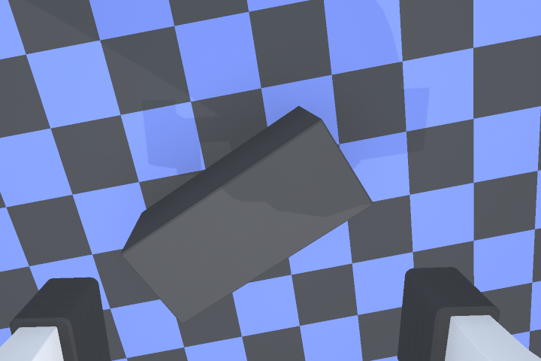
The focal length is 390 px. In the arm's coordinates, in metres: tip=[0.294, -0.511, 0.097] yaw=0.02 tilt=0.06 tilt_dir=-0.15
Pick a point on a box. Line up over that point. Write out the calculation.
Box: at (245, 214)
Going straight down, the gripper lands at: (237, 196)
Offset right in the picture ≈ 0.003 m
Offset up in the picture ≈ -0.008 m
Picture right, in the arm's axes = (cos(yaw), sin(yaw)) = (cos(0.02), sin(0.02)) = (1.000, 0.020)
Picture up, in the arm's axes = (-sin(yaw), cos(yaw)) = (-0.020, 1.000)
Move = offset right × picture right + offset up × picture up = 0.003 × (1.000, 0.020) + (-0.008) × (-0.020, 1.000) = (0.003, -0.008) m
Goal = tip + move = (0.294, -0.511) + (0.003, -0.008) = (0.297, -0.519) m
Distance to move = √(0.003² + (-0.008)²) = 0.009 m
Lined up before moving (within 0.02 m)? 0.009 < 0.02, so yes
